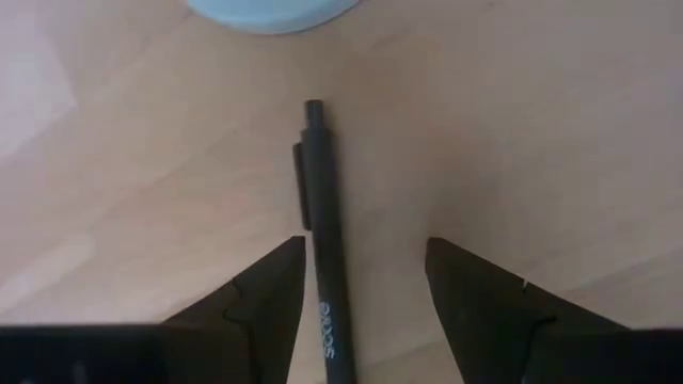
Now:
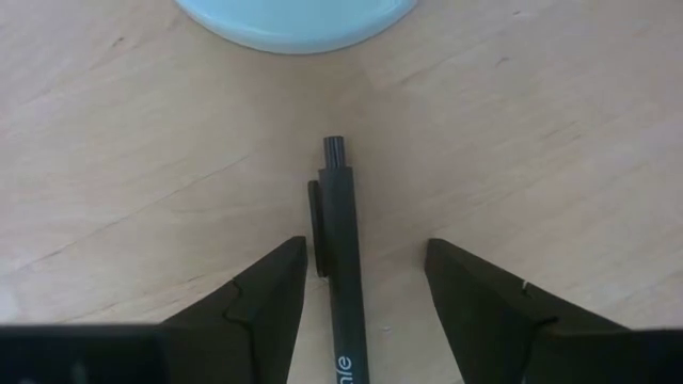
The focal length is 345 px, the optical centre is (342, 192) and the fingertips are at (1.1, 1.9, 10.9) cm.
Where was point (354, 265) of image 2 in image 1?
[336, 219]
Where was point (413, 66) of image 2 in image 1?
[394, 26]
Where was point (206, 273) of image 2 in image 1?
[224, 233]
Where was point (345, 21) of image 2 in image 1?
out of view
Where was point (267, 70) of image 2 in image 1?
[262, 49]
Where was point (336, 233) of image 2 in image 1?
[318, 191]
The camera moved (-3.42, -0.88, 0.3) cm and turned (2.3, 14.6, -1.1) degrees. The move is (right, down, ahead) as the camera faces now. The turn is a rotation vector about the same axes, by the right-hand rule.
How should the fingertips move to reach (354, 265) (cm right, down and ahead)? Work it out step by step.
Same point in image 1: (336, 219)
Lens distortion: small
Without the rotation = (336, 219) rotated by (-2.3, -14.6, 1.1) degrees = (245, 233)
Disparity in x = 245 − 354 = -109 px
Pixels from centre = 245 − 342 = -97 px
Depth = (focal length × move right − pixels from centre × move ahead) ÷ disparity = (345 × (-3.42) − (-97) × 0.3) ÷ (-109) = (-1179.9 − (-29.1)) ÷ (-109) = -1150.8 ÷ (-109) = 10.6 cm
Right of the camera = (x − centre x) × depth ÷ focal length = (354 − 342) × 10.6 ÷ 345 = 0.4 cm
Down from the camera = (y − centre y) × depth ÷ focal length = (265 − 192) × 10.6 ÷ 345 = 2.2 cm
From the fingertips = (right, down, depth) − fingertips = (0.4, 2.2, 10.6) − (1.1, 1.9, 10.9) = (-0.7, 0.3, -0.3) cm
Would the fingertips close on that exact spot? yes
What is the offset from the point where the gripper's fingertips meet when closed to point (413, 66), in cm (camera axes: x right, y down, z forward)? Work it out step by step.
Same point in image 1: (394, 26)
Lens distortion: small
Without the rotation = (394, 26) rotated by (-2.3, -14.6, 1.1) degrees = (308, 44)
Disparity in x = 308 − 413 = -105 px
Pixels from centre = 308 − 342 = -34 px
Depth = (focal length × move right − pixels from centre × move ahead) ÷ disparity = (345 × (-3.42) − (-34) × 0.3) ÷ (-105) = (-1179.9 − (-10.2)) ÷ (-105) = -1169.7 ÷ (-105) = 11.1 cm
Right of the camera = (x − centre x) × depth ÷ focal length = (413 − 342) × 11.1 ÷ 345 = 2.3 cm
Down from the camera = (y − centre y) × depth ÷ focal length = (66 − 192) × 11.1 ÷ 345 = -4.1 cm
From the fingertips = (right, down, depth) − fingertips = (2.3, -4.1, 11.1) − (1.1, 1.9, 10.9) = (1.2, -6.0, 0.2) cm
Would the fingertips close on that exact spot? no
